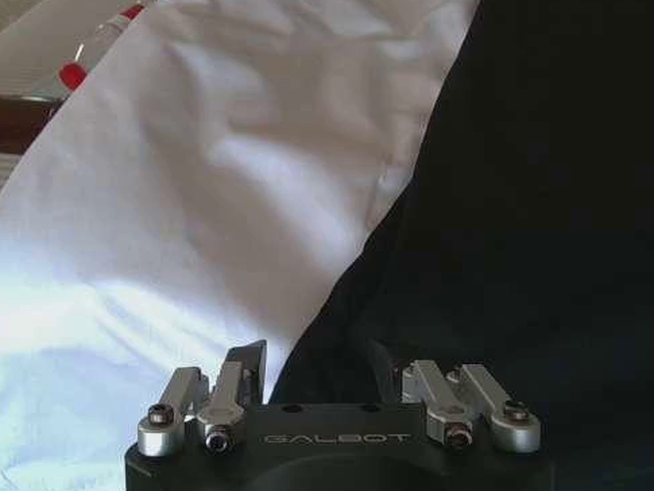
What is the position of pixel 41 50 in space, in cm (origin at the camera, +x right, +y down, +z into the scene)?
(-43.2, -29.5, 76.8)

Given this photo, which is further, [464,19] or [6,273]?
[464,19]

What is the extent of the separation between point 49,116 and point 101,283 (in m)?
0.230

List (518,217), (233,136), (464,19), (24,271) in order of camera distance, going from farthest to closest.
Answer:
1. (464,19)
2. (233,136)
3. (518,217)
4. (24,271)

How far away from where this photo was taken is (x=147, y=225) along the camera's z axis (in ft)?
0.852

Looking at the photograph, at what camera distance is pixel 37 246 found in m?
0.251

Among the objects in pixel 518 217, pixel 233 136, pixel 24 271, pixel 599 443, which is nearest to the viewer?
pixel 599 443

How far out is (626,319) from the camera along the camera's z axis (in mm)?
245

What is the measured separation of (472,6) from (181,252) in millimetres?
303

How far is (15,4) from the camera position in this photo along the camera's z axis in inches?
79.43

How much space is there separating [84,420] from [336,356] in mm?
139

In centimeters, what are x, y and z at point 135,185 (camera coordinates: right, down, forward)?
(-10.0, -3.1, 27.0)

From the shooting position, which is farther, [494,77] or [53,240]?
[494,77]

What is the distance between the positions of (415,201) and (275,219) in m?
0.073

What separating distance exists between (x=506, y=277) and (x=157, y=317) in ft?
0.541

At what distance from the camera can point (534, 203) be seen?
0.920 feet

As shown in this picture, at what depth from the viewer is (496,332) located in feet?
0.798

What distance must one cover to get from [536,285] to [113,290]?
0.197 metres

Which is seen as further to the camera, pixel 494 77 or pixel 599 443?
pixel 494 77

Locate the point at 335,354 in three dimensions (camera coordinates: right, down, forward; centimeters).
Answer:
(0.3, 4.8, 23.6)

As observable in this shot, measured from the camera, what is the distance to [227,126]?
1.013 feet

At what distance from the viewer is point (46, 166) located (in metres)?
0.272

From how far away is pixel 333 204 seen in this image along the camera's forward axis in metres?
0.283
